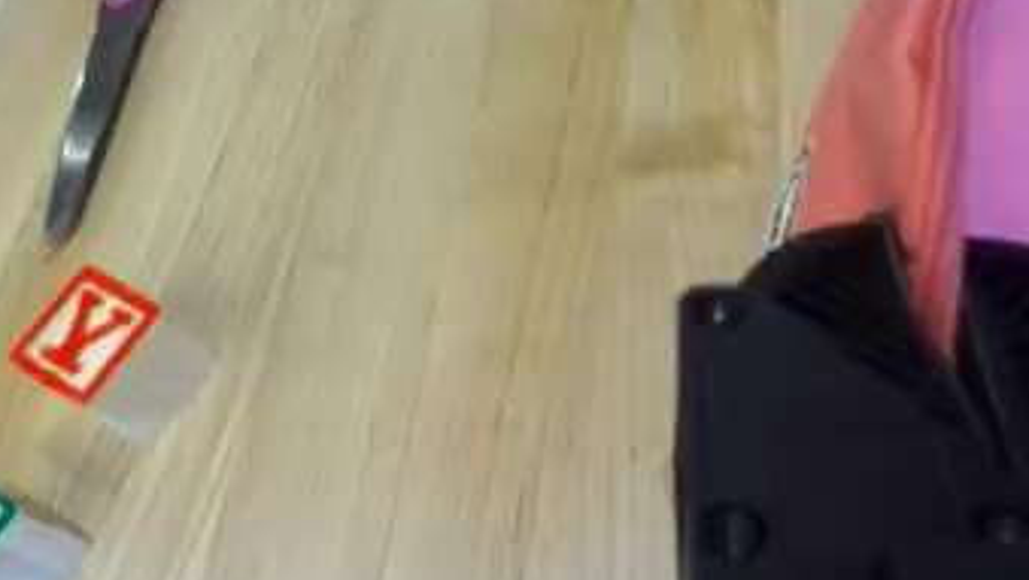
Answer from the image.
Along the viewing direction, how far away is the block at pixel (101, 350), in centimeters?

27.4 centimeters

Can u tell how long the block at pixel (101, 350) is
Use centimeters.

4.1 centimeters

